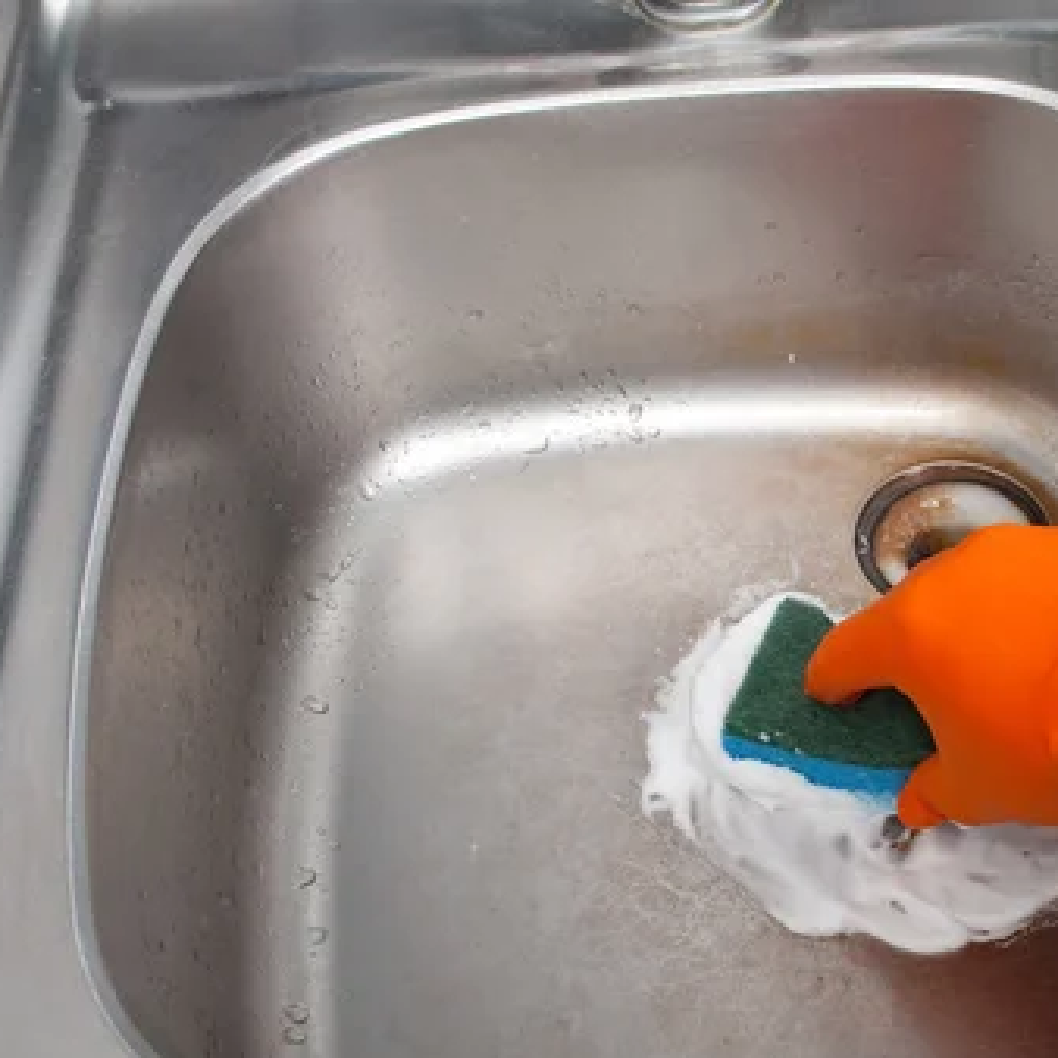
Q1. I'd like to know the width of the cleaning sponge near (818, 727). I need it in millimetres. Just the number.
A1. 70

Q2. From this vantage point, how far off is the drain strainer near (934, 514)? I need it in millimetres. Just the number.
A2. 893

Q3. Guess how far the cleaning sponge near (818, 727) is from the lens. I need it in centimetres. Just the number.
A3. 82.3

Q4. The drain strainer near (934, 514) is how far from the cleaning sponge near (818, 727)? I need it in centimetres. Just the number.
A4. 11.6

